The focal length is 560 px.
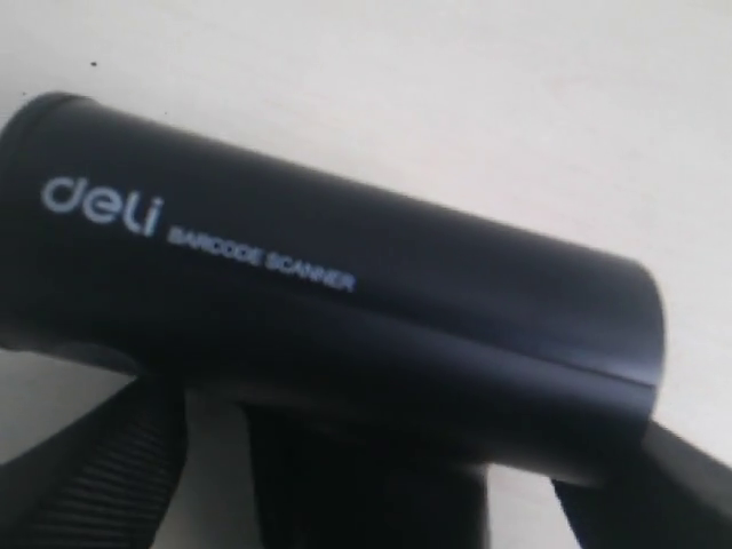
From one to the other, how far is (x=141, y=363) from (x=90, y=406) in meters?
0.07

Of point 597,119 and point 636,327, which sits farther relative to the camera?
point 597,119

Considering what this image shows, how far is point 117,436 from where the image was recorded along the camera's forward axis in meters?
0.09

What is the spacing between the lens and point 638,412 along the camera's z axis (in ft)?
0.27

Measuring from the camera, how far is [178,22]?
16.5 cm

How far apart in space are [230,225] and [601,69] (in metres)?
0.14

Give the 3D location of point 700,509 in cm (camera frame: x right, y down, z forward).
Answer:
(4.1, 3.2, 7.0)

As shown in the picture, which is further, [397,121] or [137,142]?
[397,121]

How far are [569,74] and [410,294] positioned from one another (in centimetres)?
12.0

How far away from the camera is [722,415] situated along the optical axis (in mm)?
152

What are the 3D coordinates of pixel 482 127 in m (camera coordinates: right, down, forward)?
(0.034, -0.036, 0.164)

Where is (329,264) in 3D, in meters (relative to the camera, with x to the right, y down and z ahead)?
(-0.005, 0.002, 0.080)

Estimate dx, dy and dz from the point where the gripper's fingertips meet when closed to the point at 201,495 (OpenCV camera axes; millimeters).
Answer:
(-39, 27, 18)

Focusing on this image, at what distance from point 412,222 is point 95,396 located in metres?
0.10

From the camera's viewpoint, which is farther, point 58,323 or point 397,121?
point 397,121

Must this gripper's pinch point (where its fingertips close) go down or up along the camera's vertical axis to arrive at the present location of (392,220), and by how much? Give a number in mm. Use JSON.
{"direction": "up", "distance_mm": 37}

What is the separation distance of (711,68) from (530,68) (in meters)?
0.06

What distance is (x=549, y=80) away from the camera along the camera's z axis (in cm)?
16.8

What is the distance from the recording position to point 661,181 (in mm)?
164

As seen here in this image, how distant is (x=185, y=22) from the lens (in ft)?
0.54

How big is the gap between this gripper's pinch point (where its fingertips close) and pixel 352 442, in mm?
25

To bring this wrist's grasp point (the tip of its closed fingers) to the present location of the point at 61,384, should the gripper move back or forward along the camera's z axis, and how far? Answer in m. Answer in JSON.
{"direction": "forward", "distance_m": 0.023}

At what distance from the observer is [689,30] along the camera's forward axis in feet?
0.57

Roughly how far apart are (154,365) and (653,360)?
7.2cm

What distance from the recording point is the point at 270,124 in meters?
0.16
